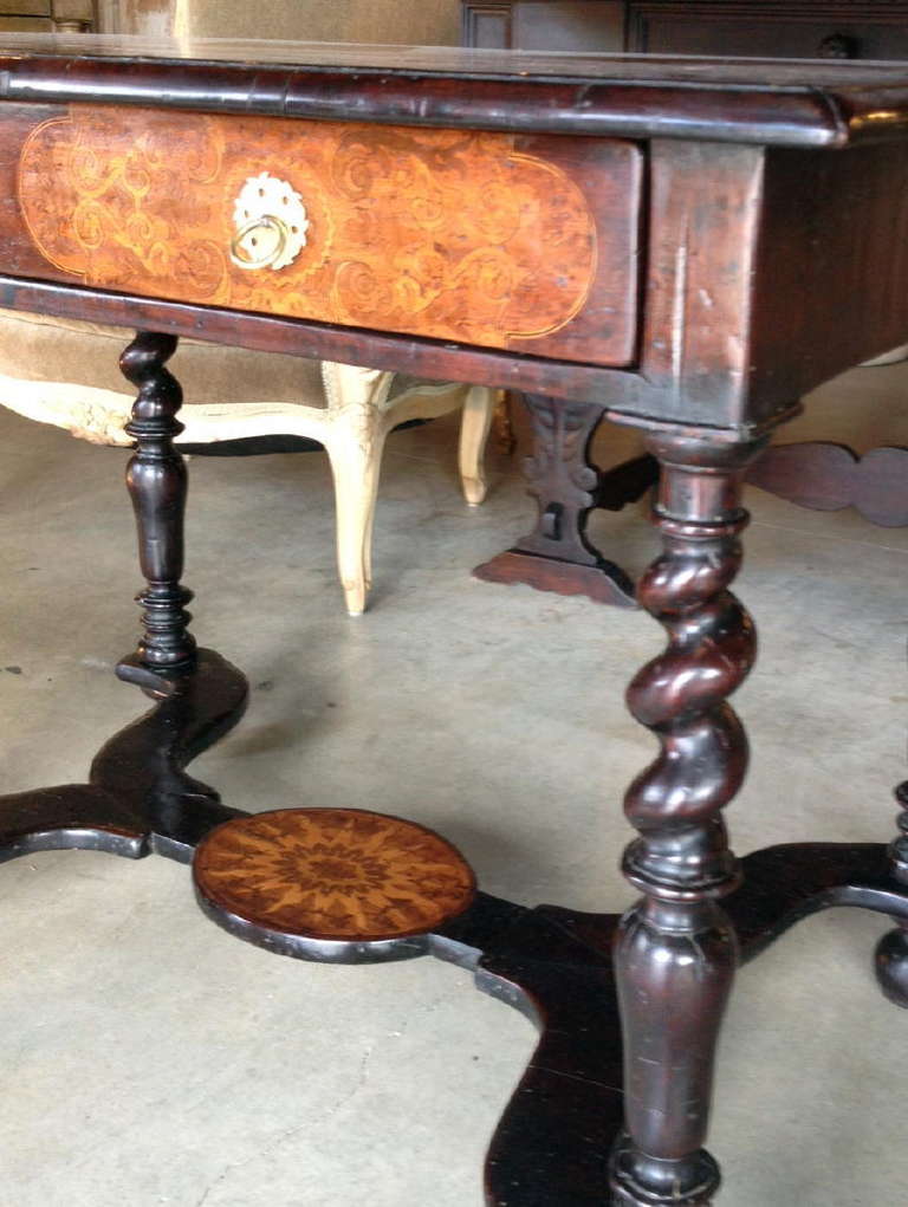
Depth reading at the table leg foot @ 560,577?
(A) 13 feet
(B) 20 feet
A
